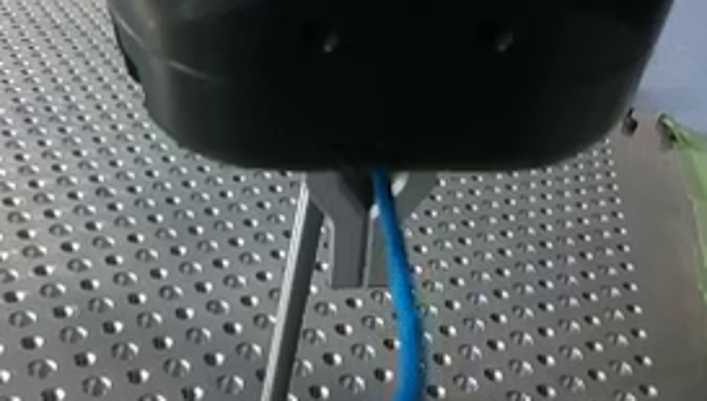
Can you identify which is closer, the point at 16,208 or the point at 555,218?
the point at 16,208

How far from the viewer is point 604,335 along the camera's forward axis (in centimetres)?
34.5

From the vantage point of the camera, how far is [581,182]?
1.617ft

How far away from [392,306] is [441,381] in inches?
1.82

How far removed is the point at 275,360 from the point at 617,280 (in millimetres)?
219

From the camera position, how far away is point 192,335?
0.293 metres

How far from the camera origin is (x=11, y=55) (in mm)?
501

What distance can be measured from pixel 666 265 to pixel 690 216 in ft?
0.255

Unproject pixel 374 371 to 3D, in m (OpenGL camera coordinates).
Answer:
(0.008, -0.064, -0.293)

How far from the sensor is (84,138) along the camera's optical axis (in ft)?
1.360

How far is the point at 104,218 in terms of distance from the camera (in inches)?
13.74

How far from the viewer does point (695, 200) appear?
503mm

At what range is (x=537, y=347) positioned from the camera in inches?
12.88

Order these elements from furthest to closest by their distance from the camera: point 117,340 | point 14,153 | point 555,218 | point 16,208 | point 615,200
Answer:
point 615,200 > point 555,218 > point 14,153 > point 16,208 > point 117,340

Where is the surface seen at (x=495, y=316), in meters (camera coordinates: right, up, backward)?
(0.061, -0.051, -0.344)

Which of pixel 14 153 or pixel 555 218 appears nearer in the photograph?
pixel 14 153

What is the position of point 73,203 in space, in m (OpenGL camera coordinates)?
(-0.129, -0.001, -0.356)

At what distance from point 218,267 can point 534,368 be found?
13.7cm

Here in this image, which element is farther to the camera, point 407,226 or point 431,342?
point 407,226

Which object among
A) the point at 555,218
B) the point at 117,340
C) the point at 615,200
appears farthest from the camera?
the point at 615,200

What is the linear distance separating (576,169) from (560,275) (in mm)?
141

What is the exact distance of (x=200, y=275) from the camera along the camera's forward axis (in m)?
0.324

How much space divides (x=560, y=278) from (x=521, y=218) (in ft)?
0.180
